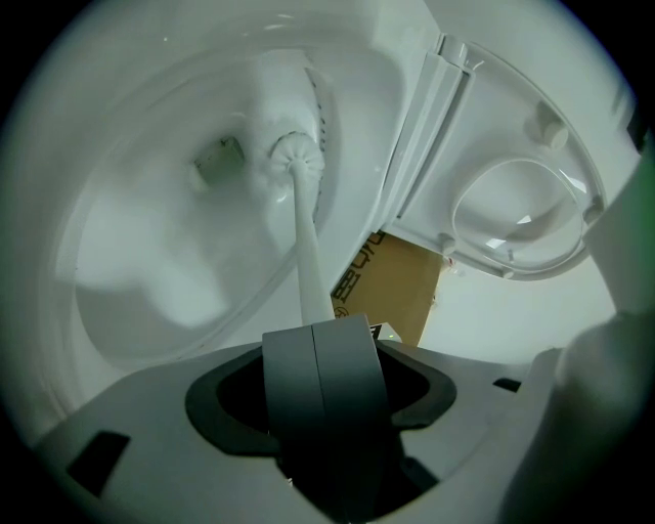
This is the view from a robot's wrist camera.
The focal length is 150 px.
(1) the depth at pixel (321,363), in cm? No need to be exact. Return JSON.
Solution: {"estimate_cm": 7}
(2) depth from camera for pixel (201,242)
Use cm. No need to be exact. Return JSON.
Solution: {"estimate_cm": 22}
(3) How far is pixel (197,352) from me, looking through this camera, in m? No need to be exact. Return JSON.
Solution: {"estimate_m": 0.17}
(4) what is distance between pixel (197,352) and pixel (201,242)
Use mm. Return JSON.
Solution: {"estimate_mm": 179}
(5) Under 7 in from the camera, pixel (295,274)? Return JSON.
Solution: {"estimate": false}
